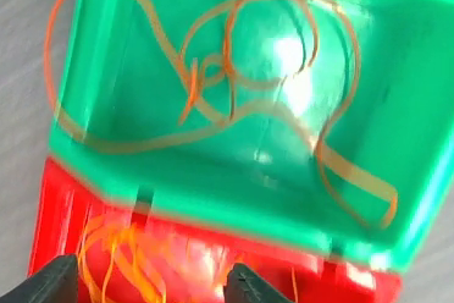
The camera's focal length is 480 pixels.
Is the end effector offset to the left relative to the green bin at x=448, y=104?
=> yes
Please indicate whether the red bin at x=59, y=225 is to the left or right of the robot's gripper in the image.
=> left
If someone slid the red bin at x=59, y=225 over to the green bin at x=448, y=104, would it travel up or down in the frame?
=> up
